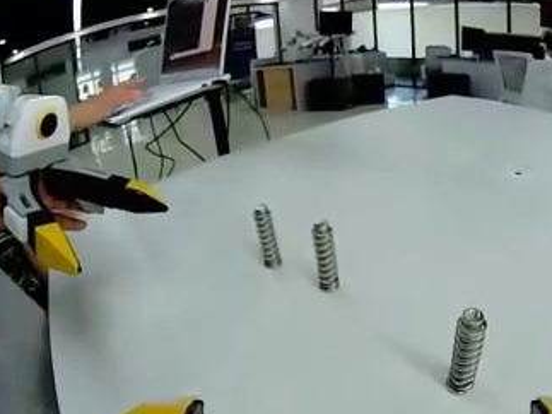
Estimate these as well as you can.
Along the camera's viewing axis, the surface at x=134, y=293 is 14.0 inches out.
Along the camera's viewing axis, the surface at x=291, y=358 is 9.3 inches out.
Along the camera's viewing axis, the surface at x=404, y=19 is 208.0 inches out.
Along the camera's viewing axis, the surface at x=272, y=26 is 237.9 inches out.
Along the camera's viewing axis, the surface at x=547, y=96 is 36.2 inches out.
Along the camera's viewing axis, the surface at x=229, y=325 is 11.1 inches out.
The camera sees the surface at x=257, y=272 at a depth of 13.9 inches.
